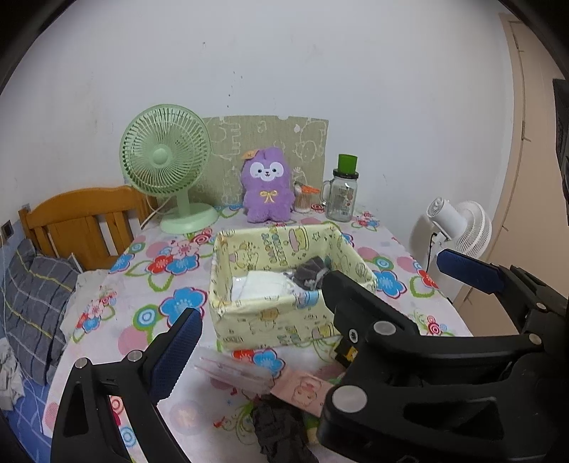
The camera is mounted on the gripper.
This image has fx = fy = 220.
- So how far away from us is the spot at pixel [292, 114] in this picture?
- 22.2 inches.
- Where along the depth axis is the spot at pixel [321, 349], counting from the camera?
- 10.7 inches.
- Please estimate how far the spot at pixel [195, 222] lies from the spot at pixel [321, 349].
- 17.4 inches.
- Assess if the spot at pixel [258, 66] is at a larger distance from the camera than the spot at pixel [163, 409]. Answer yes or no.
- Yes.
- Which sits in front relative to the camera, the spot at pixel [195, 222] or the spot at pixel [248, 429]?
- The spot at pixel [248, 429].
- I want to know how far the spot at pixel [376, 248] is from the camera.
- 19.6 inches.
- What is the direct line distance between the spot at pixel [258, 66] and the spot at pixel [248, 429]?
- 30.7 inches.
